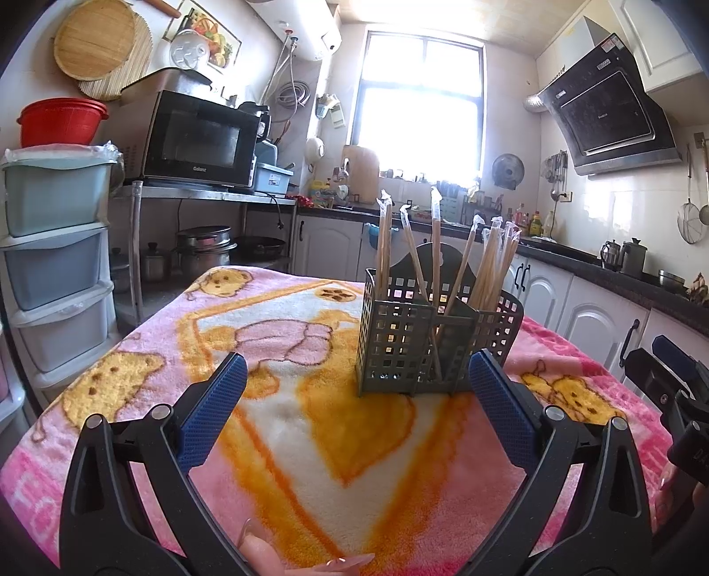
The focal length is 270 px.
- point (298, 236) distance to camera: 1.68 meters
- distance camera to point (374, 58): 1.93 meters
- more remote of point (359, 91) and point (409, 340): point (359, 91)
- point (506, 134) vs point (270, 169) closest: point (270, 169)
